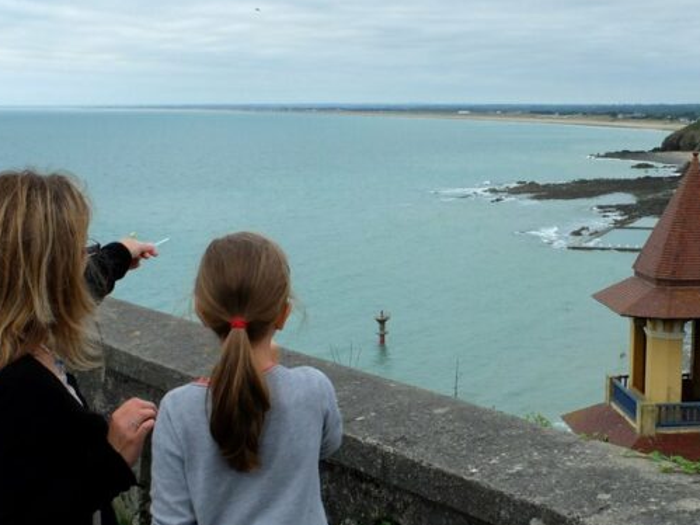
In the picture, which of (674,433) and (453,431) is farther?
(674,433)

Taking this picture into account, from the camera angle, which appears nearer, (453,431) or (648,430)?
(453,431)

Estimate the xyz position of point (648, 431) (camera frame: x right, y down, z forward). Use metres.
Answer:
(4.63, 2.62, 16.33)

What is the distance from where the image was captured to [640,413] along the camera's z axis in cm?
1659

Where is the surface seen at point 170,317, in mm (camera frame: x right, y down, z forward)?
(-923, 294, 5769)

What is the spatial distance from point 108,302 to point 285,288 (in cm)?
376

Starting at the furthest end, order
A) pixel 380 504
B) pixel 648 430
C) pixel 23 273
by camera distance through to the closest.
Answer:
pixel 648 430 > pixel 380 504 > pixel 23 273

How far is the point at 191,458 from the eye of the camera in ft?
8.51

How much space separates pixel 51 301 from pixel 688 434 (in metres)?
15.7

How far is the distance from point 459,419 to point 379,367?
40791 mm

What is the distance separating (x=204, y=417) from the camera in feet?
8.46

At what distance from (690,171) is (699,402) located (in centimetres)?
395

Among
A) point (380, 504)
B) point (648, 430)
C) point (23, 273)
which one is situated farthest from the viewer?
point (648, 430)

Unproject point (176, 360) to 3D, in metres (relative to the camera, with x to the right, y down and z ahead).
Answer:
(-0.76, 0.43, 4.88)

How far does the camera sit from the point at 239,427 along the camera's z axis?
2511mm

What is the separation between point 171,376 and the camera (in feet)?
15.4

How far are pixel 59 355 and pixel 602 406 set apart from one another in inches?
698

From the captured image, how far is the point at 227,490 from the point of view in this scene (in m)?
2.62

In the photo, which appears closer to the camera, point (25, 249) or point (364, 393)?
point (25, 249)

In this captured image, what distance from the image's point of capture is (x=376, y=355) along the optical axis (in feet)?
153

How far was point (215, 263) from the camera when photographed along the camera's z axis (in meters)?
2.55

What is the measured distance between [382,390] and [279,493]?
168 centimetres

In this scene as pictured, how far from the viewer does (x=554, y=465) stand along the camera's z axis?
3.31 metres
